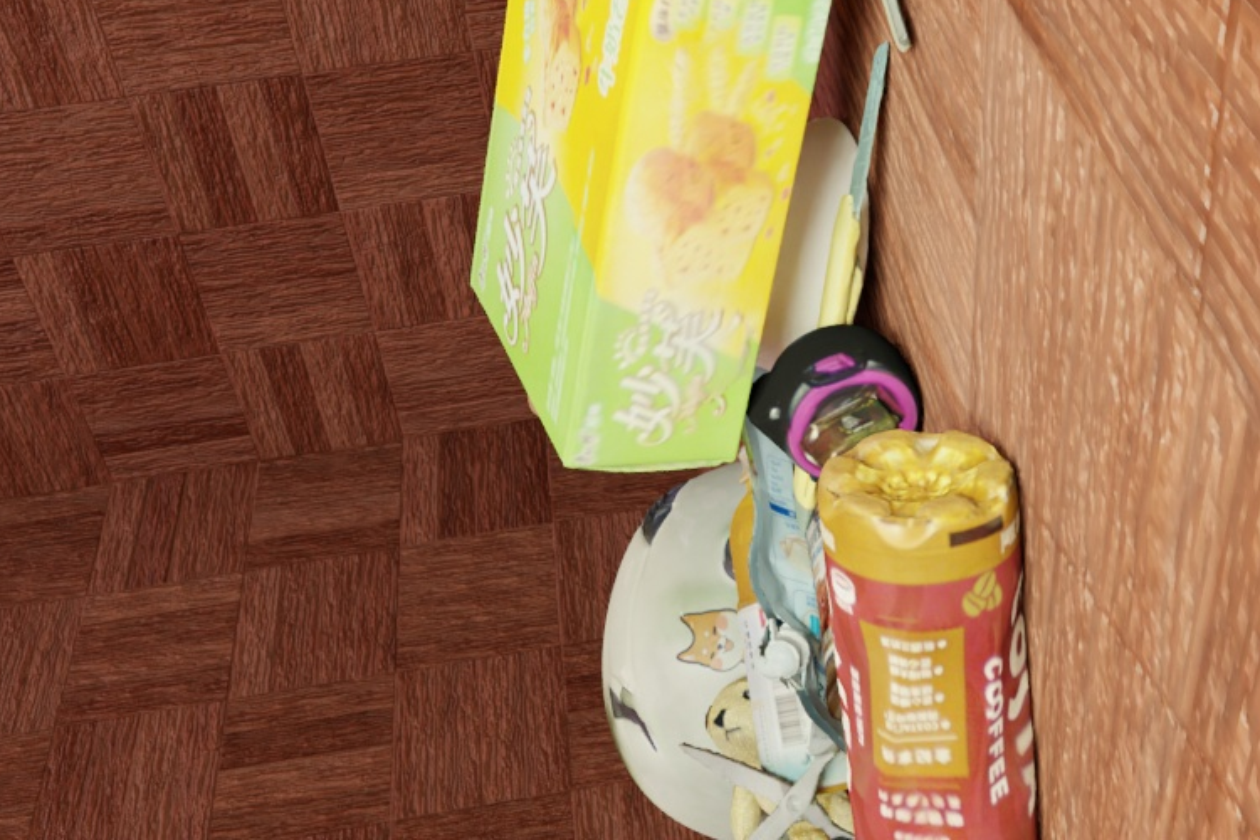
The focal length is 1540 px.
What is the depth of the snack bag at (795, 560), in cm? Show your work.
Edge pixels: (748, 411), (841, 750)
Real size ≈ 17.0 cm
Apparent size = √((841 − 748)² + (750 − 411)²) = 352 px
Depth = focal length × real size / apparent size = 1540 × 17.0 / 352 = 74.4 cm
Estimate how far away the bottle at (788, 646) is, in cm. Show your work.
Edge pixels: (751, 449), (804, 783)
Real size ≈ 18.6 cm
Apparent size = √((804 − 751)² + (783 − 449)²) = 338 px
Depth = focal length × real size / apparent size = 1540 × 18.6 / 338 = 84.7 cm
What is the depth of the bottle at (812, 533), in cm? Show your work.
Edge pixels: (822, 366), (814, 685)
Real size ≈ 14.0 cm
Apparent size = √((822 − 814)² + (685 − 366)²) = 319 px
Depth = focal length × real size / apparent size = 1540 × 14.0 / 319 = 67.6 cm
